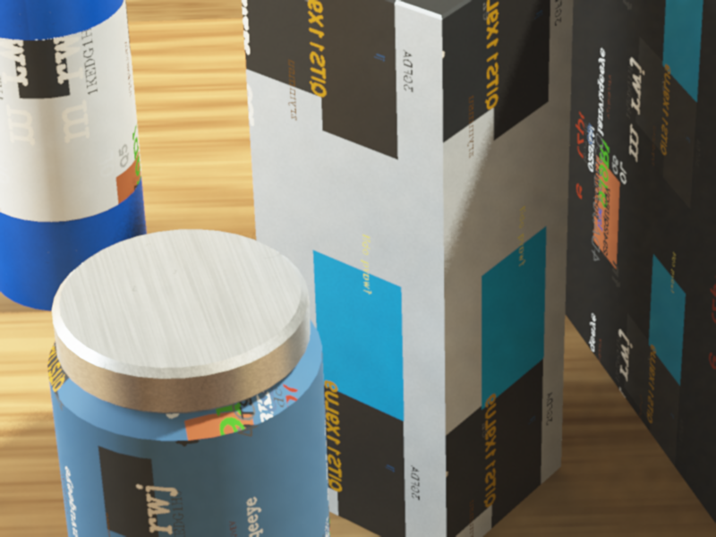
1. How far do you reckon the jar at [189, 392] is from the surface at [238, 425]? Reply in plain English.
Roughly 17 millimetres in a straight line.
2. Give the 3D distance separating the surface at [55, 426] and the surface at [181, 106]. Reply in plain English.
Roughly 382 millimetres in a straight line.
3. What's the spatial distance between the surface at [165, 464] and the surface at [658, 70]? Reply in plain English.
Around 223 millimetres.
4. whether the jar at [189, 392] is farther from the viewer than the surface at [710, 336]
No.
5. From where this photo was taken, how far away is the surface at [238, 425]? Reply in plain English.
632 millimetres.
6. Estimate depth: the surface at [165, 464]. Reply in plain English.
Estimated at 633 millimetres.
